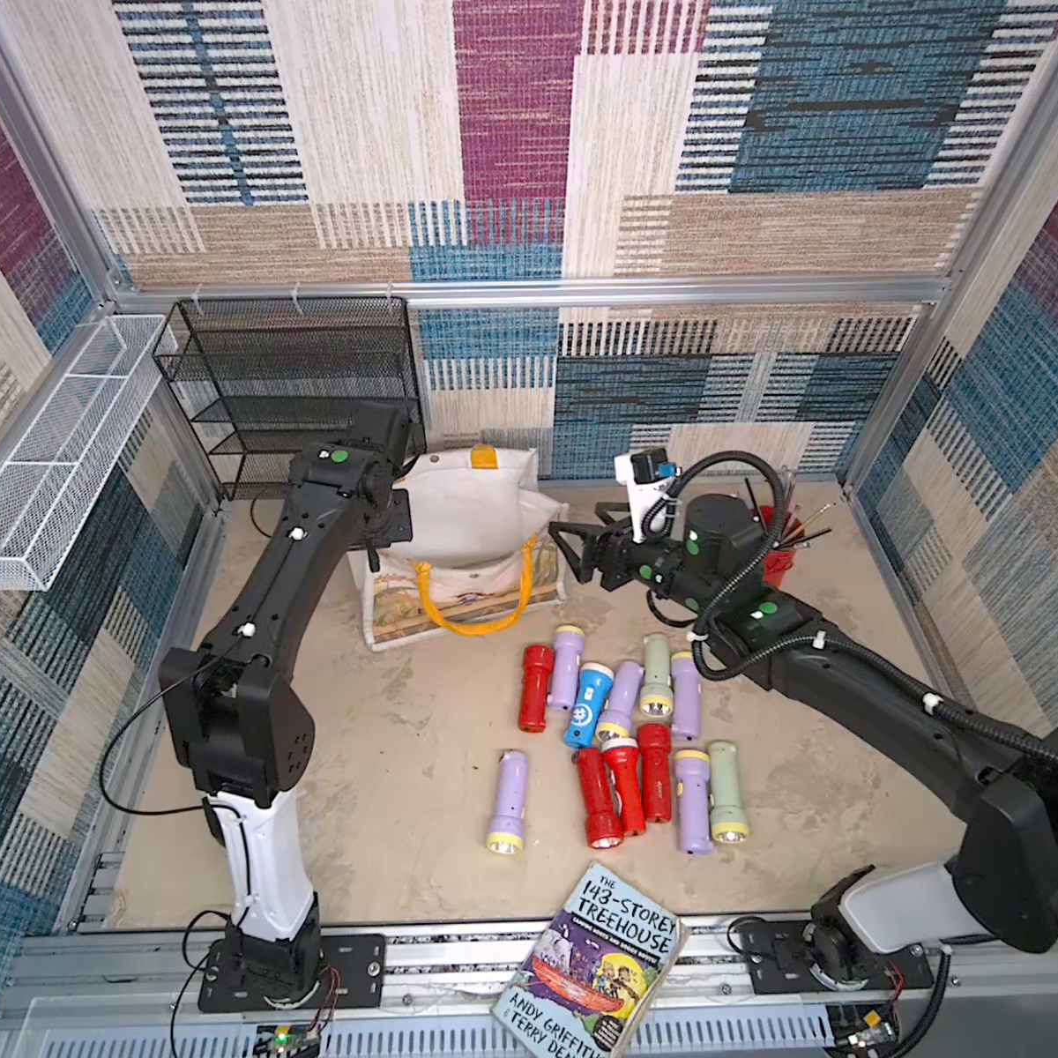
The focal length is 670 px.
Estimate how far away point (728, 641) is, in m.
0.60
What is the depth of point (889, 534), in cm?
116.7
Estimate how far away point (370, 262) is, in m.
0.94
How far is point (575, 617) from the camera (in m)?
1.05
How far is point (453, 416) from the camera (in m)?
1.16
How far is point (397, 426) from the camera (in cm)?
71.2
